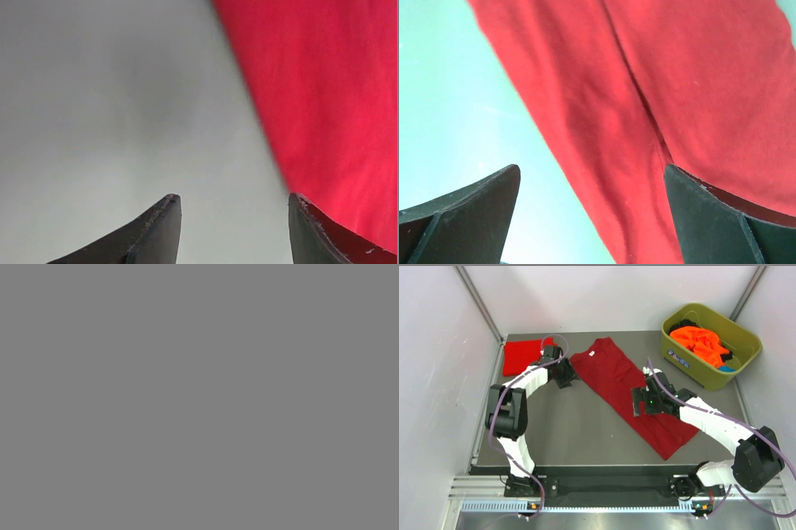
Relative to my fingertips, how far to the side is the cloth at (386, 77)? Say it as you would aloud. four inches to the right
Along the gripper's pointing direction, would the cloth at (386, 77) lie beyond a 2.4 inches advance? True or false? true
